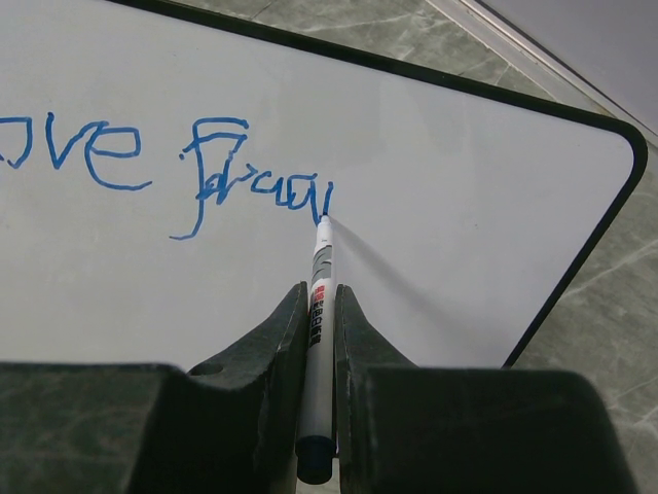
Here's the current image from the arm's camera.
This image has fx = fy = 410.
### What's the as-the-crow-flies distance from pixel <169, 78> to pixel <96, 313>, in millimeters? Number only.
155

### What's the as-the-crow-flies distance from pixel <367, 287> to pixel <311, 302>, in millimeters? Number only.
86

### What's the as-the-crow-flies distance from pixel <224, 268> to pixel <353, 155>, in millimeters? Number only.
95

### closer one? pixel <224, 268> / pixel <147, 141>
pixel <147, 141>

### Need depth of pixel <367, 287> from the camera. [millimeters] Number only.
226

### Please tell me the depth of pixel <169, 78> as seen from the camera. [millimeters] Number only.
169

### Need the farther of pixel <353, 155> and pixel <96, 313> from the camera.
pixel <96, 313>

